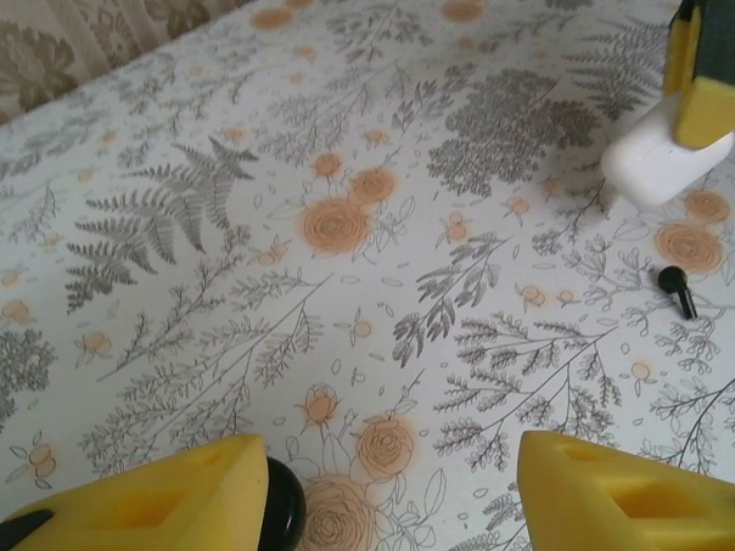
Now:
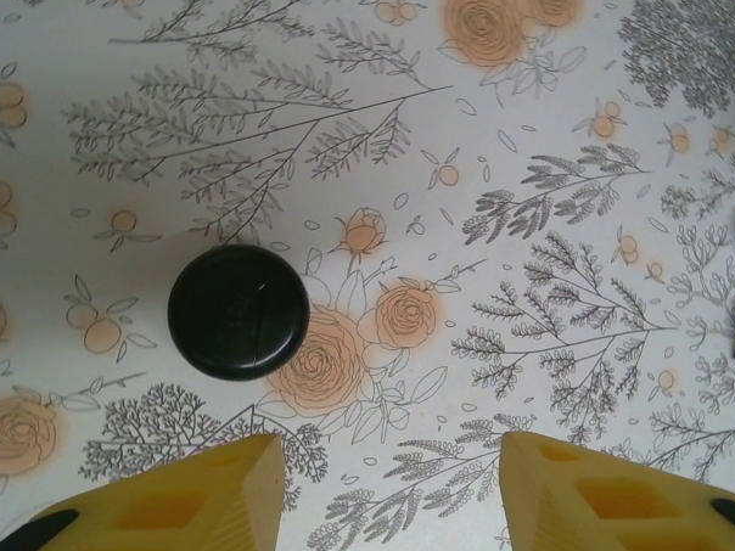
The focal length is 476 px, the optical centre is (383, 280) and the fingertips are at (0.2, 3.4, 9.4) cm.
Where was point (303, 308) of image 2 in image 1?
[295, 489]
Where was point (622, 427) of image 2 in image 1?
[631, 432]
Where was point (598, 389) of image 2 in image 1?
[585, 413]
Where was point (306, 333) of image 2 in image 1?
[306, 508]
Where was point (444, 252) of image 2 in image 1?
[389, 382]
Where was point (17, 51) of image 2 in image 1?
[40, 422]
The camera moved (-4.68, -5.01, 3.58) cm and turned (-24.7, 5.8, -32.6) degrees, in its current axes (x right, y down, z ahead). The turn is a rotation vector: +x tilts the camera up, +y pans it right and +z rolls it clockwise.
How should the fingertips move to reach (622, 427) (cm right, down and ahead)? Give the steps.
Match in image 1: (631, 432)
Lens distortion: small
Corrected for the turn = (631, 432) rotated by (24.7, -5.8, 32.6) degrees = (505, 313)
Parallax in x = 505 - 622 = -117 px
Pixels from centre = 505 - 383 = 122 px
Depth = (focal length × move right - pixels from centre × move ahead) / parallax = (476 × (-4.68) - 122 × 3.58) / (-117) = (-2227.68 - 436.76) / (-117) = -2664.44 / (-117) = 22.8 cm
Right of the camera ≈ 11.6 cm
Down from the camera ≈ 7.1 cm
From the fingertips = (right, down, depth) - fingertips = (11.6, 7.1, 22.8) - (0.2, 3.4, 9.4) = (11.4, 3.7, 13.4) cm
Would the fingertips close on that exact spot? no
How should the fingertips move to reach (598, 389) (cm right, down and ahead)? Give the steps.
Match in image 1: (585, 413)
Lens distortion: small
Corrected for the turn = (585, 413) rotated by (24.7, -5.8, 32.6) degrees = (483, 281)
Parallax in x = 483 - 598 = -115 px
Pixels from centre = 483 - 383 = 100 px
Depth = (focal length × move right - pixels from centre × move ahead) / parallax = (476 × (-4.68) - 100 × 3.58) / (-115) = (-2227.68 - 358) / (-115) = -2585.68 / (-115) = 22.5 cm
Right of the camera = (x - centre x) × depth / focal length = (598 - 383) × 22.5 / 476 = 10.2 cm
Down from the camera = (y - centre y) × depth / focal length = (389 - 280) × 22.5 / 476 = 5.2 cm
From the fingertips = (right, down, depth) - fingertips = (10.2, 5.2, 22.5) - (0.2, 3.4, 9.4) = (10.0, 1.8, 13.1) cm
Would the fingertips close on that exact spot? no
